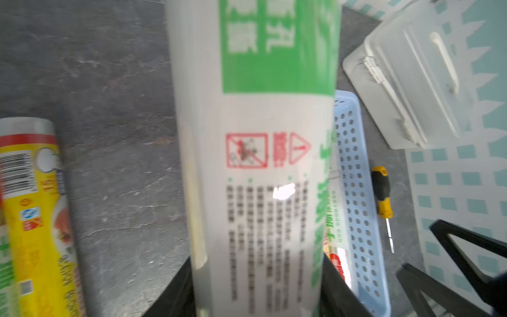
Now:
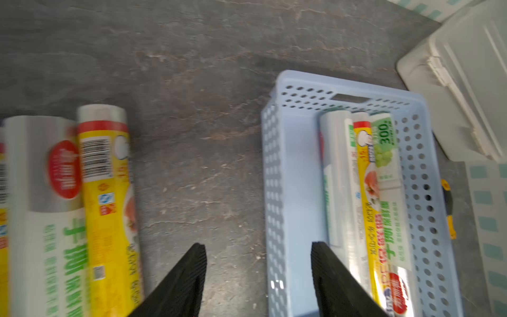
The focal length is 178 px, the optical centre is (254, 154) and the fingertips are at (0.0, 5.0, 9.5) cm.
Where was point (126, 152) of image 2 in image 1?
[54, 164]
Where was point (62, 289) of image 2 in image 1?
out of view
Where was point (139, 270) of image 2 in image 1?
[76, 279]
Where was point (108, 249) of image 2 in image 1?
[35, 263]
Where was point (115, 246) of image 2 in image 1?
[44, 260]
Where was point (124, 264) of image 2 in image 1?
[55, 276]
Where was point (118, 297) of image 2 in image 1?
[51, 308]
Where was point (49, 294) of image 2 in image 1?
out of view
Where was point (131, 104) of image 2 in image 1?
[61, 113]
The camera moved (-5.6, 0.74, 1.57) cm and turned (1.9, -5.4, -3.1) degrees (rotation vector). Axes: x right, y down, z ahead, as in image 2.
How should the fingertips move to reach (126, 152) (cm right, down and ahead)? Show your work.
Match in image 1: (54, 164)
Lens distortion: small
Corrected for the turn = (54, 164) rotated by (-1.9, 5.4, 3.1) degrees = (88, 159)
Disparity in x = 88 − 126 = -38 px
Pixels from centre = 88 − 254 = -166 px
Depth = (focal length × move right − pixels from centre × move ahead) ÷ disparity = (178 × (-5.6) − (-166) × 1.57) ÷ (-38) = (-996.8 − (-260.62)) ÷ (-38) = -736.18 ÷ (-38) = 19.4 cm
Right of the camera = (x − centre x) × depth ÷ focal length = (126 − 254) × 19.4 ÷ 178 = -14.0 cm
Down from the camera = (y − centre y) × depth ÷ focal length = (152 − 154) × 19.4 ÷ 178 = -0.2 cm
From the fingertips = (right, down, depth) − fingertips = (-14.0, -0.2, 19.4) − (0.0, 5.0, 9.5) = (-14.0, -5.2, 9.9) cm
Between the fingers? no
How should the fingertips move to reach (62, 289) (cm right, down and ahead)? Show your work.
Match in image 1: out of view, so can't triangulate
Depth ≈ 14.8 cm
Right of the camera ≈ -16.1 cm
Down from the camera ≈ 10.6 cm
From the fingertips = (right, down, depth) − fingertips = (-16.1, 10.6, 14.8) − (0.0, 5.0, 9.5) = (-16.1, 5.6, 5.3) cm
Between the fingers? no
